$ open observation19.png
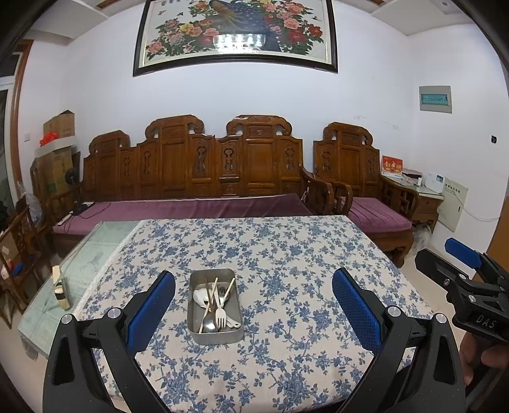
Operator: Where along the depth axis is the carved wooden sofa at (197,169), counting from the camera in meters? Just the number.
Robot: 1.48
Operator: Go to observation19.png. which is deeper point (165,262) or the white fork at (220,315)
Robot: point (165,262)
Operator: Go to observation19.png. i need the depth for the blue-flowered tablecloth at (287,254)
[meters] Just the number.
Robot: 0.68
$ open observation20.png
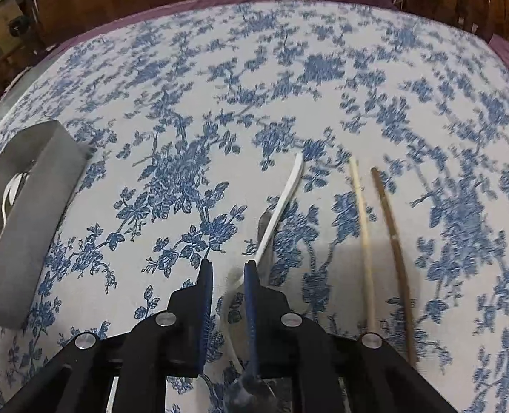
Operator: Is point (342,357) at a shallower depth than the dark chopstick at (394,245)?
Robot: Yes.
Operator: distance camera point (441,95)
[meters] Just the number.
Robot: 0.22
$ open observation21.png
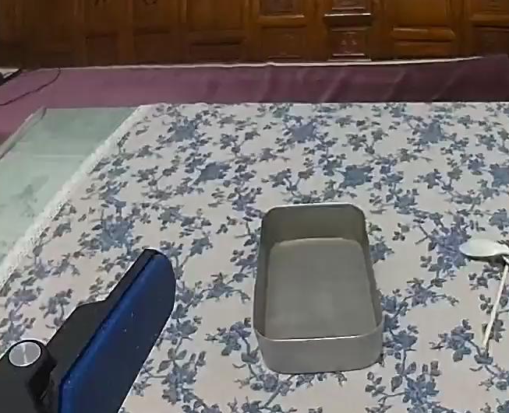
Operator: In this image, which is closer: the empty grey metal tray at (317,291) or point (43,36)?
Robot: empty grey metal tray at (317,291)
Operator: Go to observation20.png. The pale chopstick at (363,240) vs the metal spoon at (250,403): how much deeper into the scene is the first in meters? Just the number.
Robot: 0.04
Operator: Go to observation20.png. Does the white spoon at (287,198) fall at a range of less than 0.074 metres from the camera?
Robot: No.
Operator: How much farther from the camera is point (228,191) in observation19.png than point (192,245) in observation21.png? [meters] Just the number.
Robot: 0.89
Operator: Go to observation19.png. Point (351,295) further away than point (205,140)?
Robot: No.
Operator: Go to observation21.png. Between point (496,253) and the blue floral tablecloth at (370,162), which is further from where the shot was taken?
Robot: blue floral tablecloth at (370,162)
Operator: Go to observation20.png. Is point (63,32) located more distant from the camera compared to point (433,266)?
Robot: Yes.
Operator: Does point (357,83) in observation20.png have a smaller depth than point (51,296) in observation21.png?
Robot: Yes.
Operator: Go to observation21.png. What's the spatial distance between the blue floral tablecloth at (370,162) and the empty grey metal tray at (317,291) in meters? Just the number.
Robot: 0.30
